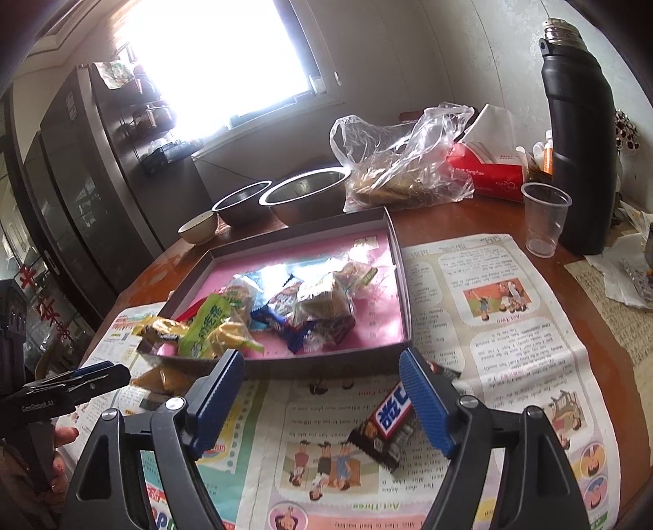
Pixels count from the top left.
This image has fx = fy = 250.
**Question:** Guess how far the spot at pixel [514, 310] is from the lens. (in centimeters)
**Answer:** 17.8 centimeters

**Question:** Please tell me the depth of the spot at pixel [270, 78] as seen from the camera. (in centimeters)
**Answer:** 102.3 centimeters

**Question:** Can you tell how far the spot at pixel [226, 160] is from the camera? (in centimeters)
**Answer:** 123.3 centimeters

